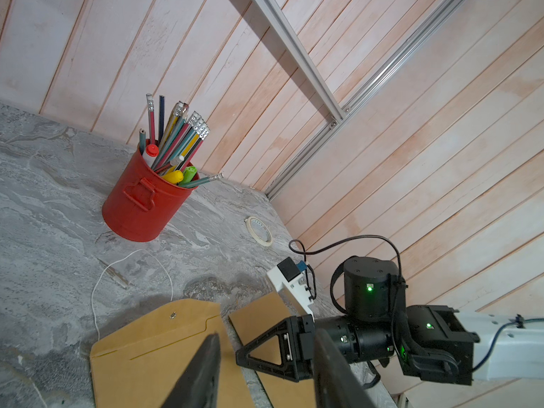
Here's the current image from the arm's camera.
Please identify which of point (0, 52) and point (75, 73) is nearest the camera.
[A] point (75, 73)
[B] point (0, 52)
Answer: B
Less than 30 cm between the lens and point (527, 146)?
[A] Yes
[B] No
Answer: B
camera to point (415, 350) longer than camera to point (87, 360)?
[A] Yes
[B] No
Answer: A
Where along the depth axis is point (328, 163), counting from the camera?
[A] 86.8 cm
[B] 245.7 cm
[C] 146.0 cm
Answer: A
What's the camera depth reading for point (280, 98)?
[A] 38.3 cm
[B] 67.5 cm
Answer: B
